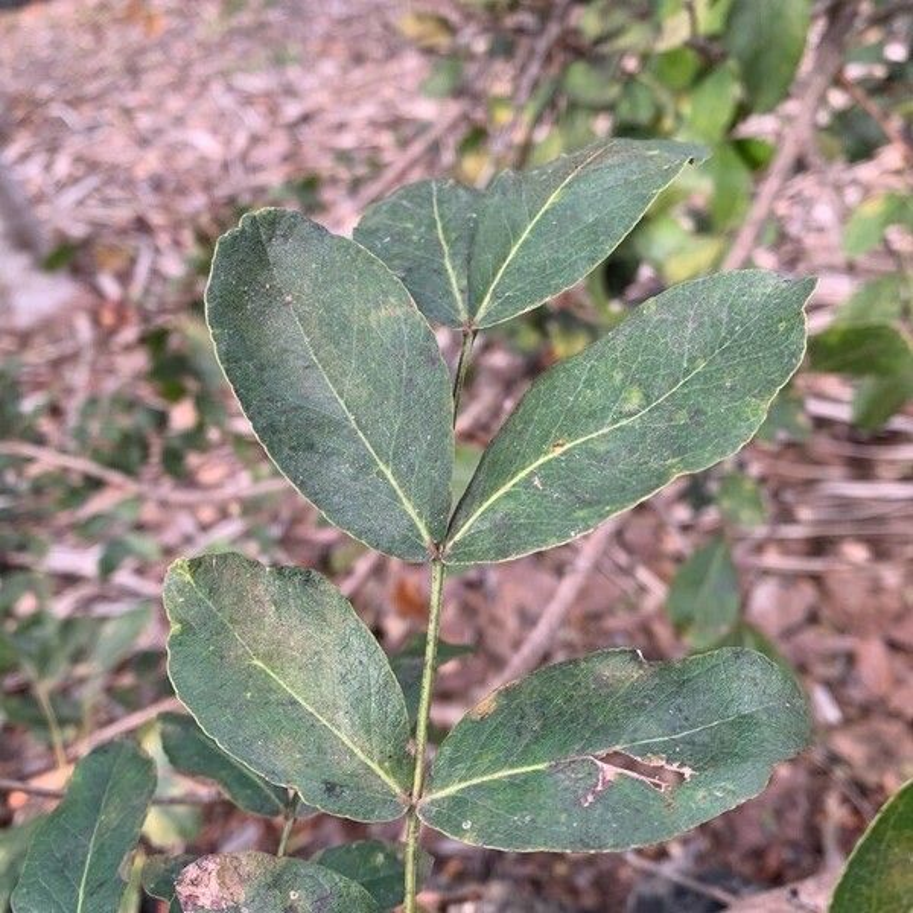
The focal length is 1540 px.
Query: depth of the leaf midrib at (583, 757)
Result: About 236 mm
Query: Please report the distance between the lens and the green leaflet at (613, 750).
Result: About 234 mm
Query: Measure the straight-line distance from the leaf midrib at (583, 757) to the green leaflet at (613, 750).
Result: About 5 mm
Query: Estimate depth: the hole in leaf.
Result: About 235 mm
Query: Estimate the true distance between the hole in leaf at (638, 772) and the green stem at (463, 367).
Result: About 73 mm
